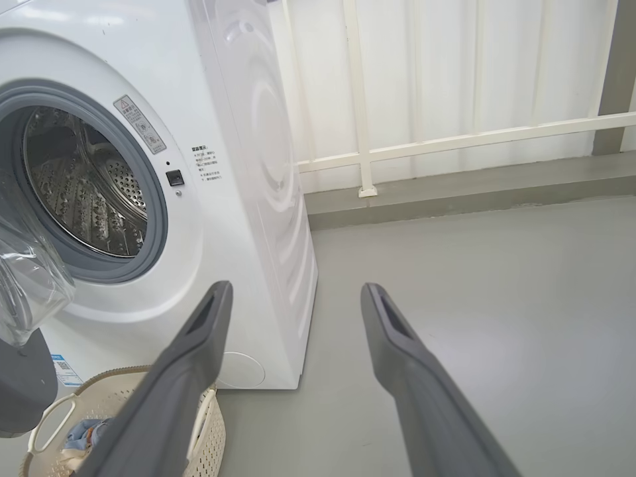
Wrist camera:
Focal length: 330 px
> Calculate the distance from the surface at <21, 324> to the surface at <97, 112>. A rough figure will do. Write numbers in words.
Twenty-eight centimetres.
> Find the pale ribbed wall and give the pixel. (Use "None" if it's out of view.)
<446, 67>
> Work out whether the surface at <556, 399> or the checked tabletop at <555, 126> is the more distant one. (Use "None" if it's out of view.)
None
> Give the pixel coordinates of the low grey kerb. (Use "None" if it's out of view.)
<492, 183>
